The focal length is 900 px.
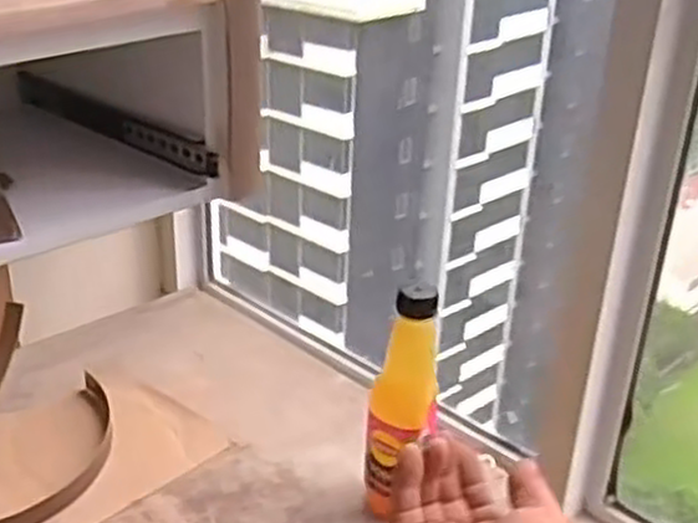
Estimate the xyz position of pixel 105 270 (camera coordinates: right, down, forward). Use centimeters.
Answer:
(-42.0, 1.5, 150.3)

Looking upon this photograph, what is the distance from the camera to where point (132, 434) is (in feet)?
2.626

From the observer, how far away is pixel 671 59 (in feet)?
2.960

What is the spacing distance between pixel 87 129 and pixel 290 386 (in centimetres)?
49.4

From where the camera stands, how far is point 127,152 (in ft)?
3.593

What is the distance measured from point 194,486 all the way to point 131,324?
1.034ft

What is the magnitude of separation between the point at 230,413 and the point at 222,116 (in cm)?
34.1

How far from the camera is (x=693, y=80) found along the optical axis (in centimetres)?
91.6

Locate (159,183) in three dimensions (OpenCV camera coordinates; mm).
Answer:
(-222, -91, 1035)

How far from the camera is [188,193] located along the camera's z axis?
1031 mm

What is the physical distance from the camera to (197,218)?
1.577 meters

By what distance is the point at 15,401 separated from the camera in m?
0.847

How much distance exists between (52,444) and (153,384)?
0.143 metres

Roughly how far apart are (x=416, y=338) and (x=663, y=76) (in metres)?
0.408

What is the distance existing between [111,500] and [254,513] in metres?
0.121

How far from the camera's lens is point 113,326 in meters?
1.014

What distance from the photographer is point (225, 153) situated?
3.348ft

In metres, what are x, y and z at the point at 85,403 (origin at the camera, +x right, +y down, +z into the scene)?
(-0.255, 0.137, 0.836)
